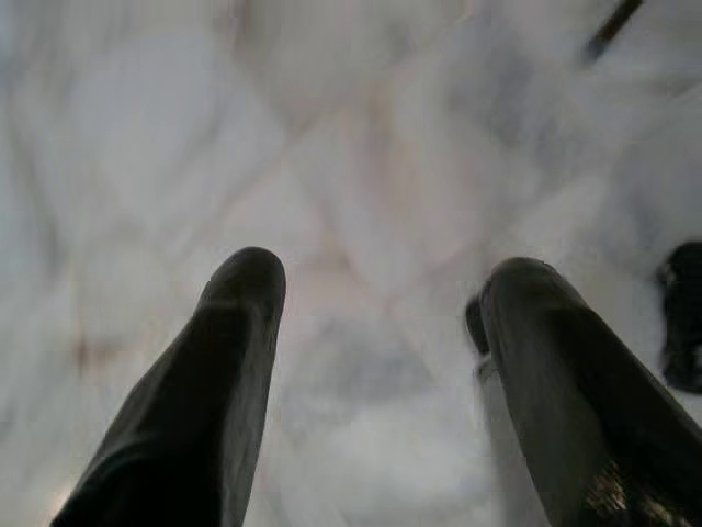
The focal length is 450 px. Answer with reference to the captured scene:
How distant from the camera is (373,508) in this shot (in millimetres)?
661

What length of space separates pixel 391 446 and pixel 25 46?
970 mm

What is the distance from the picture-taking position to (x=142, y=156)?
2.612 feet

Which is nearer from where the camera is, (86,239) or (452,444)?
(452,444)

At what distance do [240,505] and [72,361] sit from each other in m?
0.905

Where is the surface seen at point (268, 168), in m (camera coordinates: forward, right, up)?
(0.686, -0.134, 0.147)

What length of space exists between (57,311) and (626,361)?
958 mm

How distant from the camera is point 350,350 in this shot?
2.164 feet

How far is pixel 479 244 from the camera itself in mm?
624

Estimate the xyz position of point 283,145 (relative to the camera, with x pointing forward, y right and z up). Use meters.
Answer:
(0.678, -0.109, 0.181)

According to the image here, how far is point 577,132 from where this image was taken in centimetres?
59.4

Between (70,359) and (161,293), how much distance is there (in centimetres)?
23.3

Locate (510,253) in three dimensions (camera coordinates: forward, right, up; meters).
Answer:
(0.618, 0.214, 0.016)

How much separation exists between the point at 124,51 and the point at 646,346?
97.4cm

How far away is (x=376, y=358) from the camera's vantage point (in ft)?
2.142

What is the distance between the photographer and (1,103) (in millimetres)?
845

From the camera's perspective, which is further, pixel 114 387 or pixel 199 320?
pixel 114 387

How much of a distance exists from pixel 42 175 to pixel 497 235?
0.825 m

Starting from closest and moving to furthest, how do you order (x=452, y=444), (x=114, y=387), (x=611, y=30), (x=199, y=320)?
1. (x=199, y=320)
2. (x=611, y=30)
3. (x=452, y=444)
4. (x=114, y=387)

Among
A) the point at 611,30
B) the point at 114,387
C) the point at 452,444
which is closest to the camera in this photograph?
the point at 611,30

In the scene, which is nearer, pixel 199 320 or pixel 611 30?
pixel 199 320

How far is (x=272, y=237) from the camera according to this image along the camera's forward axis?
26.87 inches

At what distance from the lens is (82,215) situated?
0.818 m
